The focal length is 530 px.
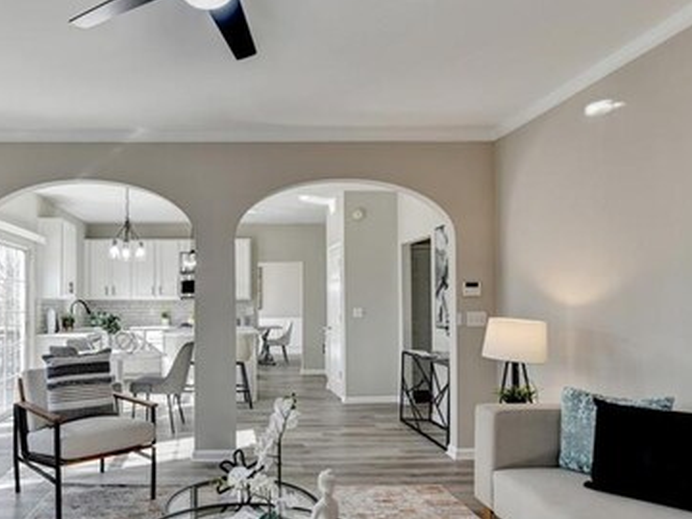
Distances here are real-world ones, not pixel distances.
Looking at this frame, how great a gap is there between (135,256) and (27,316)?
1997mm

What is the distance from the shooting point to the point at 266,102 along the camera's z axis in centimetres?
380

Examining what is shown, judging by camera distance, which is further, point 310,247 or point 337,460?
point 310,247

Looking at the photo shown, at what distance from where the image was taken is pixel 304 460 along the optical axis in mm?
4255

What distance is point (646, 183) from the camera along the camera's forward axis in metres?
3.22

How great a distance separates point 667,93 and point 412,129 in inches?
73.0

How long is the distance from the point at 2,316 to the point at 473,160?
5.26 meters

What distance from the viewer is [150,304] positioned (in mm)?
8535

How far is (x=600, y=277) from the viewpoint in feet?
11.7

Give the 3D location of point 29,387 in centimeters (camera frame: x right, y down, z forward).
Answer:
(-220, 89, 334)

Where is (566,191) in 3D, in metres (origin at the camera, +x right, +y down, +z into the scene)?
(1.41, -0.43, 3.92)

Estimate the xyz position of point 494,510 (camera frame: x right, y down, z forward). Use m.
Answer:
(0.78, 1.36, 2.95)

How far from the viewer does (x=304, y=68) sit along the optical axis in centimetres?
329

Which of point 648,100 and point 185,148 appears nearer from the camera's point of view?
point 648,100

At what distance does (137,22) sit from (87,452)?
97.6 inches

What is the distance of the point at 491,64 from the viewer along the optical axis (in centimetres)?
349

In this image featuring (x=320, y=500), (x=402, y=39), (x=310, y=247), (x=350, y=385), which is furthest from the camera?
(x=310, y=247)

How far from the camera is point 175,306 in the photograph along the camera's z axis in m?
8.64

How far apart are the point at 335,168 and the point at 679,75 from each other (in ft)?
7.40

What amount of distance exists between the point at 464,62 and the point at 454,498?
2.74m

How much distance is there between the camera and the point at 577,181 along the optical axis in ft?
12.5

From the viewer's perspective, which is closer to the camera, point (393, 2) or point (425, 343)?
point (393, 2)

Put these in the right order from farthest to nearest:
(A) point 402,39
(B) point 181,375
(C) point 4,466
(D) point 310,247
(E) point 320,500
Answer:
(D) point 310,247 → (B) point 181,375 → (C) point 4,466 → (A) point 402,39 → (E) point 320,500
